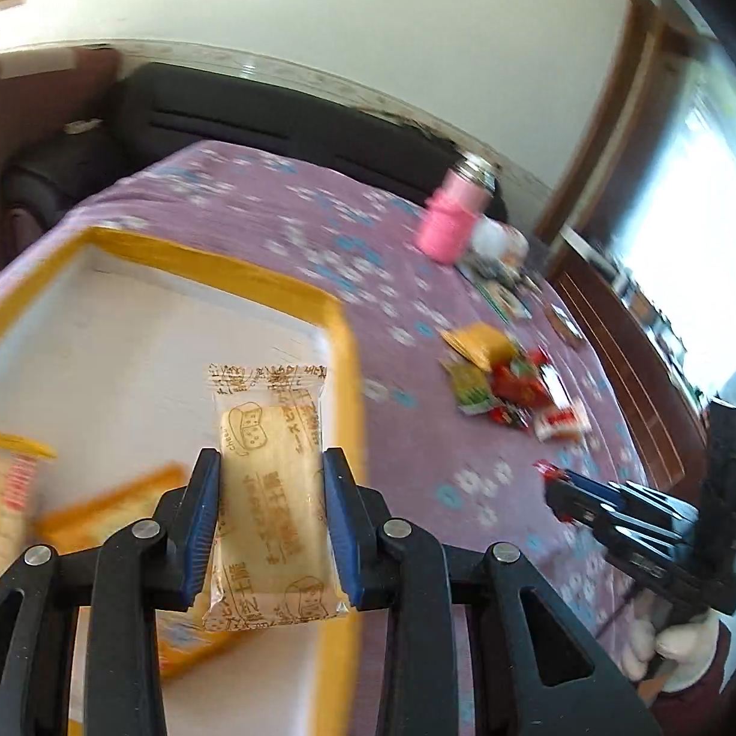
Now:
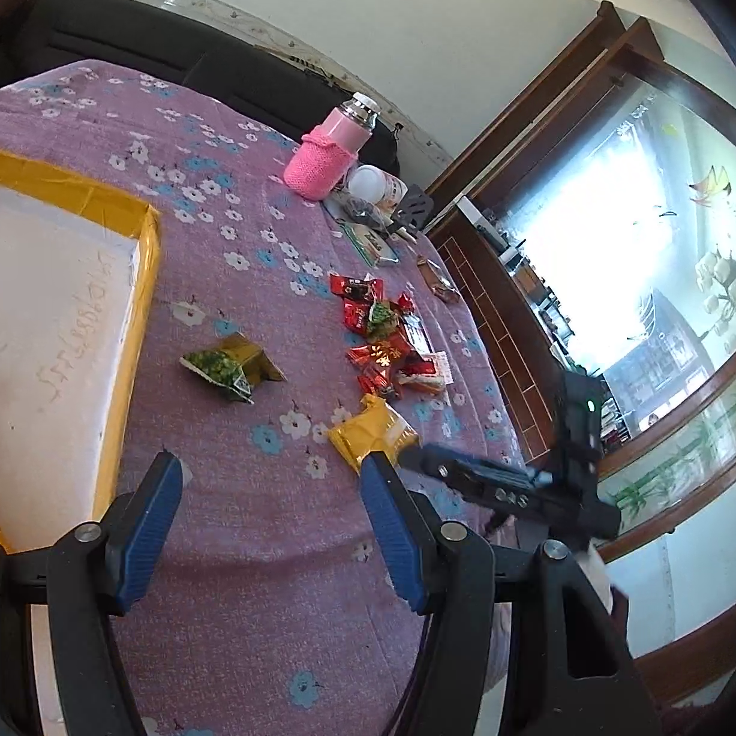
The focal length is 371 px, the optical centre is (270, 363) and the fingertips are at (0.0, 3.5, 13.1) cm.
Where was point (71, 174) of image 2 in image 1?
[245, 264]
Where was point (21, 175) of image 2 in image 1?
[199, 267]
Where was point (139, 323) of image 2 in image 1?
[348, 406]
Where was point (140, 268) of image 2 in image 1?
[333, 354]
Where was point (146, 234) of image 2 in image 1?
[331, 321]
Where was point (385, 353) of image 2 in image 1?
[532, 407]
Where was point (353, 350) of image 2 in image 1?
[507, 409]
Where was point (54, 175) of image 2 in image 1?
[232, 267]
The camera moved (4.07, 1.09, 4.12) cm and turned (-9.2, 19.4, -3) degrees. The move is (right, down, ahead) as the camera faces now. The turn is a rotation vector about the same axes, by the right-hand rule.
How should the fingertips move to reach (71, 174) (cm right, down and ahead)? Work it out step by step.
Match in image 1: (245, 264)
Lens distortion: too large to triangulate
Estimated depth ≈ 21.5 cm
Right of the camera ≈ -14.5 cm
Down from the camera ≈ -13.7 cm
Offset = (right, down, depth) - fingertips = (-14.5, -13.7, 21.5) - (0.0, 3.5, 13.1) = (-14.5, -17.2, 8.4) cm
Would the fingertips close on that exact spot? no
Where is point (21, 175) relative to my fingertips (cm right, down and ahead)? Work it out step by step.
Match in image 1: (199, 267)
Lens distortion: too large to triangulate
Estimated depth ≈ 20.2 cm
Right of the camera ≈ -18.4 cm
Down from the camera ≈ -13.9 cm
Offset = (right, down, depth) - fingertips = (-18.4, -13.9, 20.2) - (0.0, 3.5, 13.1) = (-18.4, -17.4, 7.1) cm
Would the fingertips close on that exact spot? no
